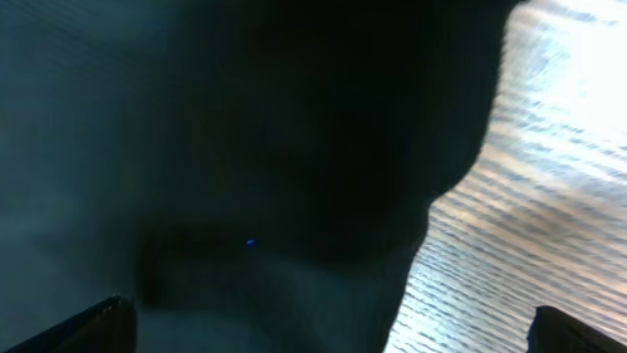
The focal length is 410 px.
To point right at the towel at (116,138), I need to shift 6 cm left and 3 cm up.
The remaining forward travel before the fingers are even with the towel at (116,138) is 3 cm.
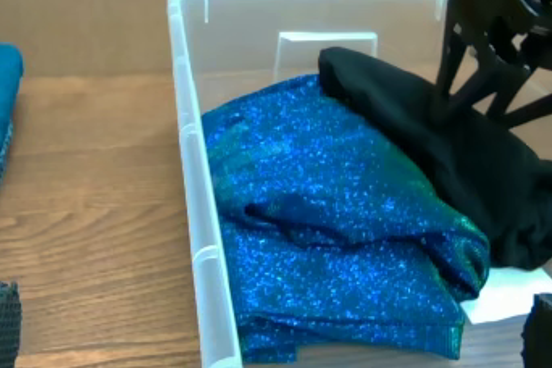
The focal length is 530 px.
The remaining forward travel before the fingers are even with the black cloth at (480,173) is 20 cm.
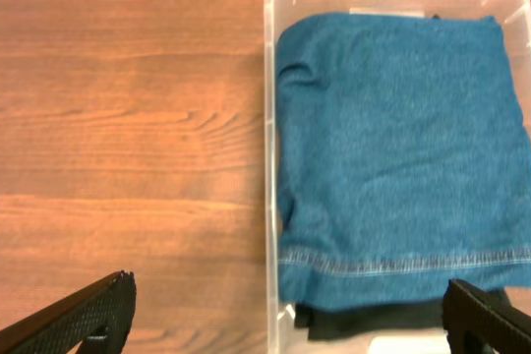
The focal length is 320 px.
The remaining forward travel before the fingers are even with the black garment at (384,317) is 16 cm.
